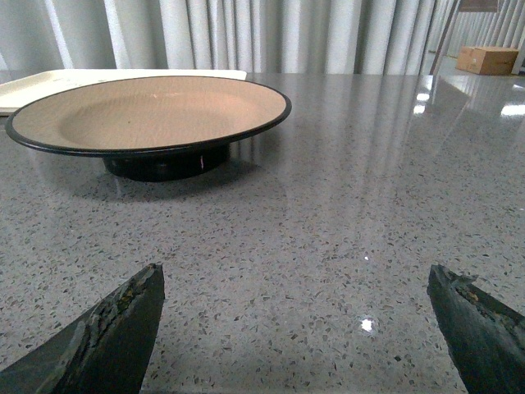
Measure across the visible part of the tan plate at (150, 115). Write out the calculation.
Actual size ≈ 20.8 cm
Edge pixels: (6, 127), (290, 103)
Apparent size = sqrt((290 - 6)^2 + (127 - 103)^2) = 285 px
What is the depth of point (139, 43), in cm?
67.1
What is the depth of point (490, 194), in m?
0.241
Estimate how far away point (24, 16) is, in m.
0.670
